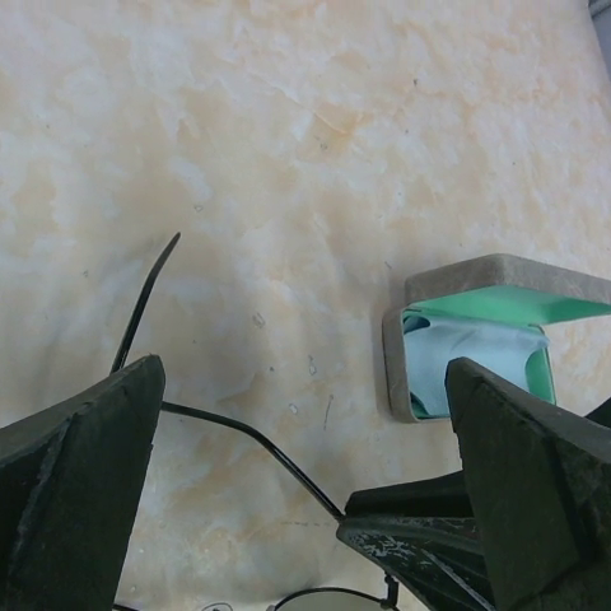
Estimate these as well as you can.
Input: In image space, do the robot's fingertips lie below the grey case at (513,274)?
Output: Yes.
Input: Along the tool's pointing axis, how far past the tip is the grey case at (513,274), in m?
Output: Around 0.085 m forward.
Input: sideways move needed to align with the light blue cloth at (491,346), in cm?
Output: 12.6 cm right to line up with the light blue cloth at (491,346).
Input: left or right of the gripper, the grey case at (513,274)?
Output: Right, judging by the image.
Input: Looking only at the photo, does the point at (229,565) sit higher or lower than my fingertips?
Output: In the photo, the point at (229,565) appears lower than the fingertips.
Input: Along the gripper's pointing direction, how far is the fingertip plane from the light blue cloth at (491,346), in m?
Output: 0.114 m along the approach axis.
